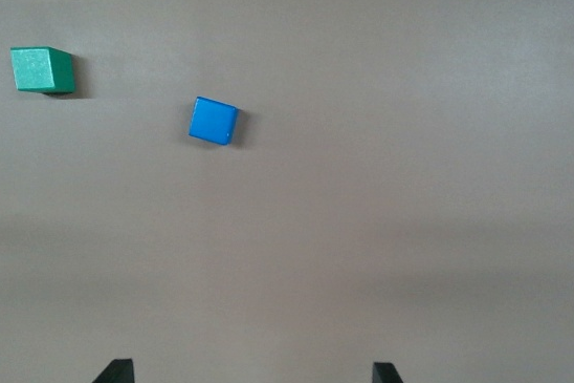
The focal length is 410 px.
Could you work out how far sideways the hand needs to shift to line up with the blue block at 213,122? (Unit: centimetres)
For the blue block at 213,122: 7.5 cm left.

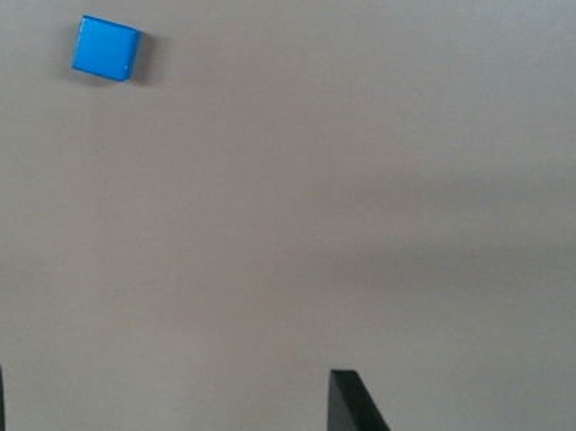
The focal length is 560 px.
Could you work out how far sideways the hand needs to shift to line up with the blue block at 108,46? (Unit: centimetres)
For the blue block at 108,46: 7.7 cm left.

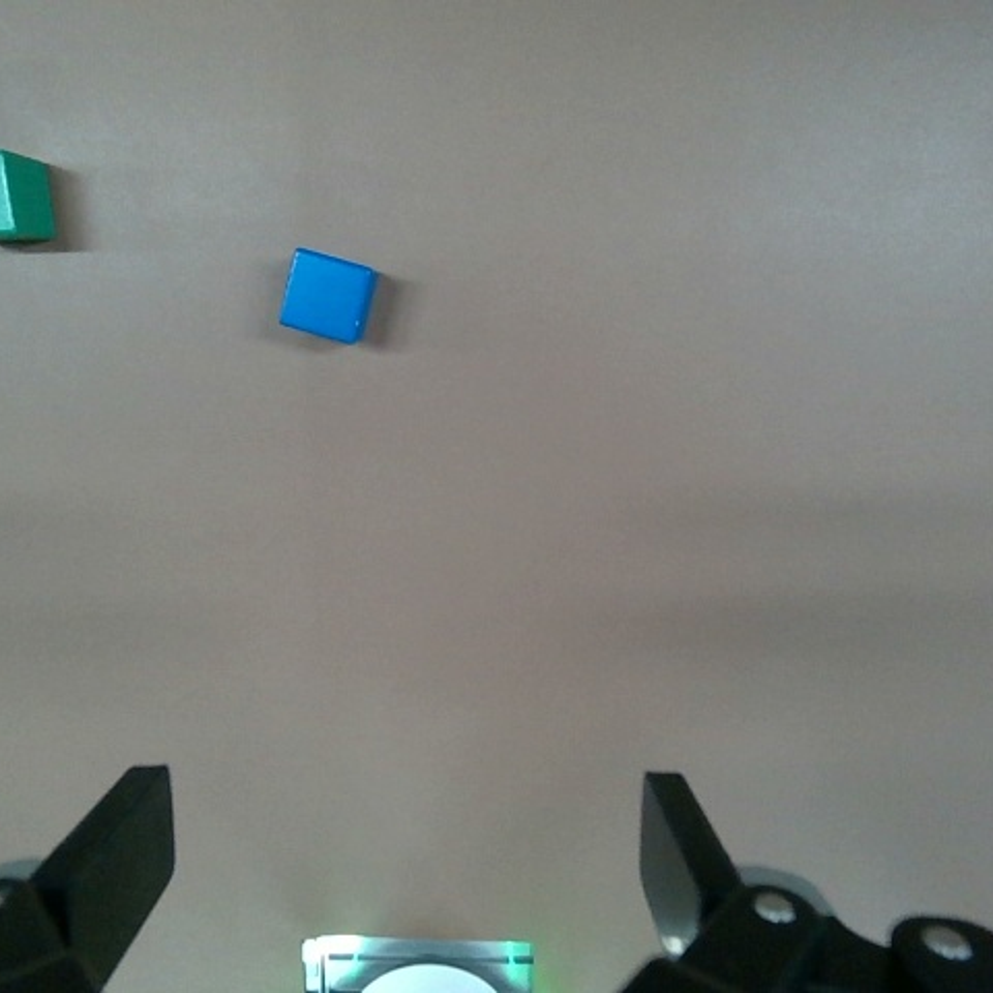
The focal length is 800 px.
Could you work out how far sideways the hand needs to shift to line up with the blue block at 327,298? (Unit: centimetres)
For the blue block at 327,298: 7.5 cm left.

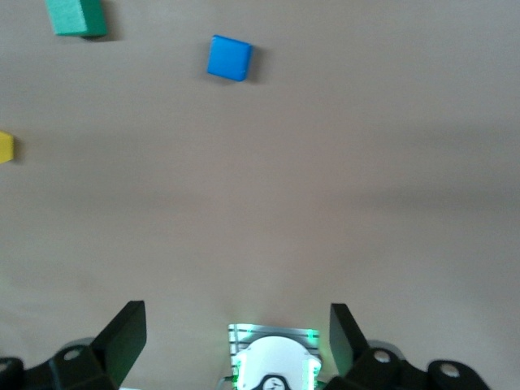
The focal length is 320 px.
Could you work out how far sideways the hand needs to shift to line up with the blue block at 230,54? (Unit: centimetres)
For the blue block at 230,54: 2.9 cm left.

